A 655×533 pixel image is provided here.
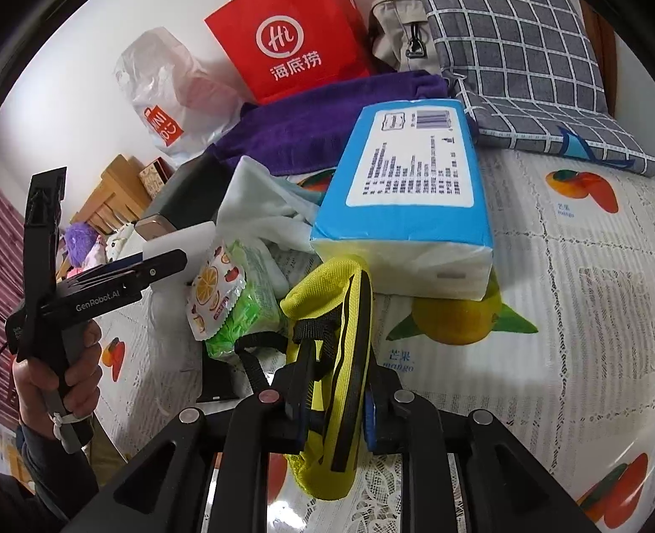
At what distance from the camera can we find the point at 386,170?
0.443 feet

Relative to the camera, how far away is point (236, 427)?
59 millimetres

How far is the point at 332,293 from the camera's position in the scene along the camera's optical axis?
126 millimetres

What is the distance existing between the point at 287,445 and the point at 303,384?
24mm

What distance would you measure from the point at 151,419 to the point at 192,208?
0.234 meters

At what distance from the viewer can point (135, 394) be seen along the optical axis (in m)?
0.190

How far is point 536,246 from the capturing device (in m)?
0.133

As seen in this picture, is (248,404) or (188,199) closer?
(248,404)

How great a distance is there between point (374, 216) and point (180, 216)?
0.239 metres

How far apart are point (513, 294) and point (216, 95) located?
0.554m

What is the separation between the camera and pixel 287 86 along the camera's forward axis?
1.267 ft

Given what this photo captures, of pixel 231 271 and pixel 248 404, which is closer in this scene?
pixel 248 404

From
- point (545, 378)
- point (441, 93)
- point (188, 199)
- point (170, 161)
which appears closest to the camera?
point (545, 378)

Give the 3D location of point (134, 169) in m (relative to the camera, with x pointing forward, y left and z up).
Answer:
(0.784, 0.778, 0.402)

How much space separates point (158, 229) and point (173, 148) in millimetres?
340

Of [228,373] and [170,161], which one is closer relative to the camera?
[228,373]

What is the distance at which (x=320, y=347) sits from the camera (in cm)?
11.5

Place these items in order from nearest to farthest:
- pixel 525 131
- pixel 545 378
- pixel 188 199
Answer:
1. pixel 545 378
2. pixel 525 131
3. pixel 188 199

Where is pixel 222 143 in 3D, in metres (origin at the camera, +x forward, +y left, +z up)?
(0.381, 0.178, 0.210)

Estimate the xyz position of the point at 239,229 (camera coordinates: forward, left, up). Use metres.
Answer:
(0.215, 0.076, 0.033)

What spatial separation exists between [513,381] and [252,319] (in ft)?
0.483

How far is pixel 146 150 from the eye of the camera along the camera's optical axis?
72.9 cm

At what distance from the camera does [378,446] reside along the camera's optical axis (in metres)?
0.061
